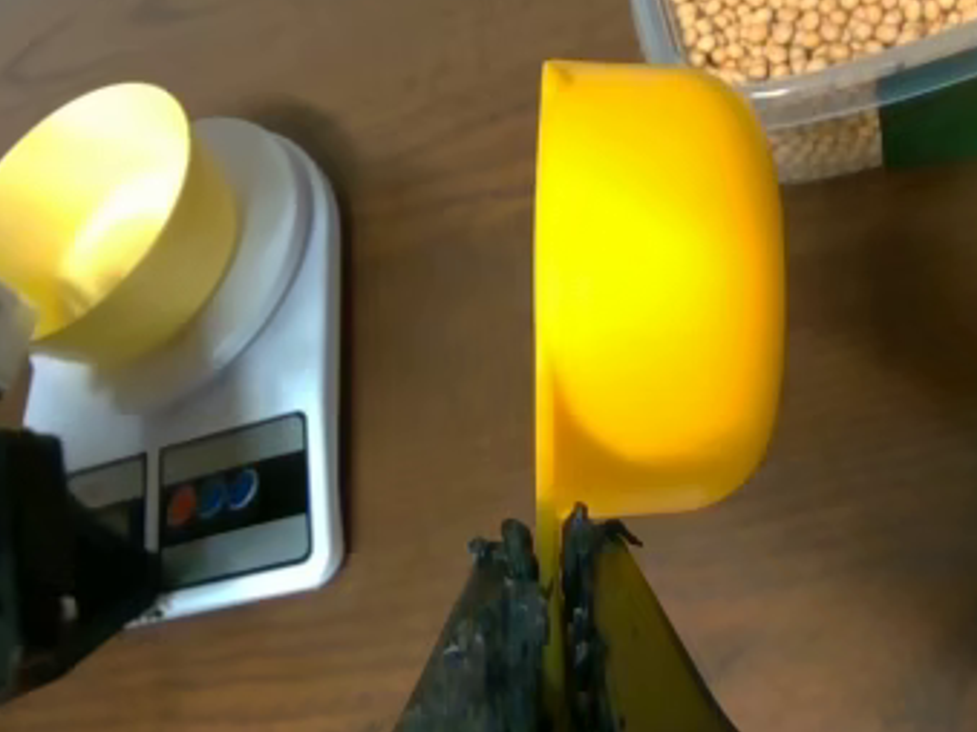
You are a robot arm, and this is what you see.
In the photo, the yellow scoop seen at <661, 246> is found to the right of the gripper.
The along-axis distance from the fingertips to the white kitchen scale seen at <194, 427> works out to 24 centimetres.
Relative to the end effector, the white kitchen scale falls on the left.
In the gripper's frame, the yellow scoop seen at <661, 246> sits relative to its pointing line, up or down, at 3 centimetres up.
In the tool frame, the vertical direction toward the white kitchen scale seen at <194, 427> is down.
